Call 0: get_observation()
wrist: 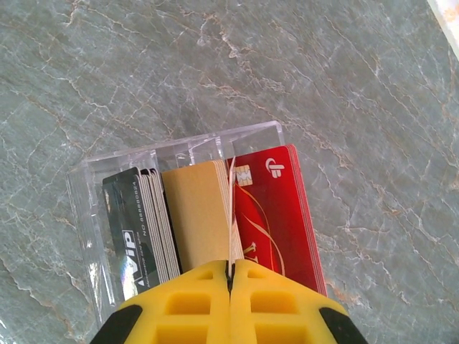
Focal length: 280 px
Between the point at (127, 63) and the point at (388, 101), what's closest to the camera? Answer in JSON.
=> {"answer": "point at (127, 63)"}
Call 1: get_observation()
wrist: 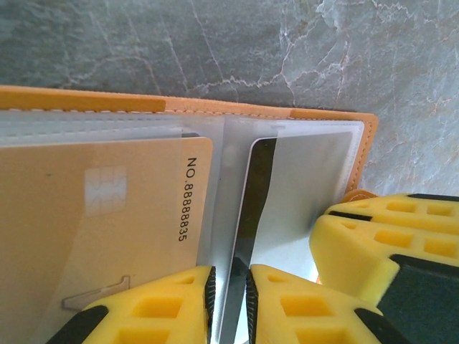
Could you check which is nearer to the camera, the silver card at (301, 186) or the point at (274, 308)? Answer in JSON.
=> {"answer": "point at (274, 308)"}
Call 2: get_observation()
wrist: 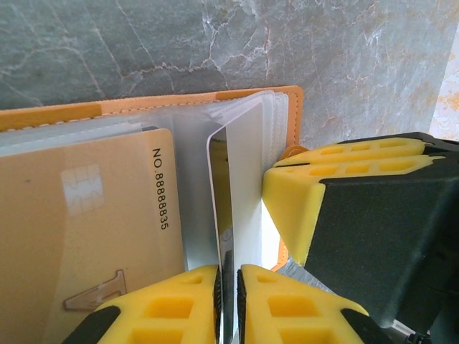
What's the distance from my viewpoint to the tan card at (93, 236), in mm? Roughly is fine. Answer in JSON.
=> {"answer_mm": 69}
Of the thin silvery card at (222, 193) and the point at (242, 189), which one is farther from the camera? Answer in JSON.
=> {"answer": "point at (242, 189)"}
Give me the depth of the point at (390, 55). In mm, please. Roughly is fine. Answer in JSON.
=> {"answer_mm": 234}
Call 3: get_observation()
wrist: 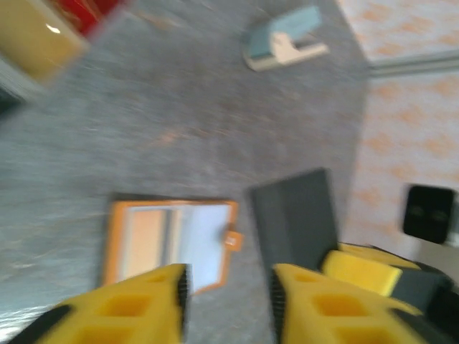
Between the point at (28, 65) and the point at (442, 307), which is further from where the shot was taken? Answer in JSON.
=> {"answer": "point at (442, 307)"}
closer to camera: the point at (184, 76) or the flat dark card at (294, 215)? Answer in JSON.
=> {"answer": "flat dark card at (294, 215)"}
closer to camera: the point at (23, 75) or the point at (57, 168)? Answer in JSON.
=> {"answer": "point at (23, 75)"}
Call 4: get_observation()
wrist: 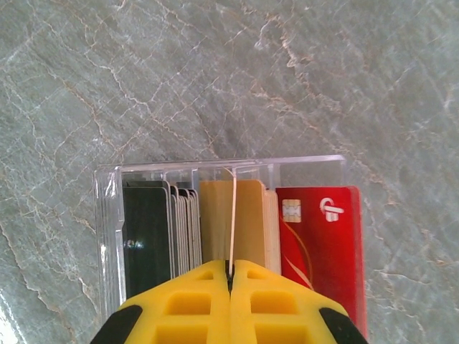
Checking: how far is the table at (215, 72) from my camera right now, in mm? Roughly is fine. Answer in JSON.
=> {"answer_mm": 178}
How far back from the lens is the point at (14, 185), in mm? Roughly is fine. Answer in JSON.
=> {"answer_mm": 150}
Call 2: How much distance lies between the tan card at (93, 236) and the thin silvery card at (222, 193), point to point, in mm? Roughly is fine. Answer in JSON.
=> {"answer_mm": 37}
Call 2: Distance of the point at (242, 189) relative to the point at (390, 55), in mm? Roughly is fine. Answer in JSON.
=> {"answer_mm": 209}
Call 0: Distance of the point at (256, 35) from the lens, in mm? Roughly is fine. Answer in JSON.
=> {"answer_mm": 221}
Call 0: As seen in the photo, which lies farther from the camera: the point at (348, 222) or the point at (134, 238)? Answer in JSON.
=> {"answer": "point at (348, 222)"}
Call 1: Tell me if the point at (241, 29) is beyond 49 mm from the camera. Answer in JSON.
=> {"answer": true}
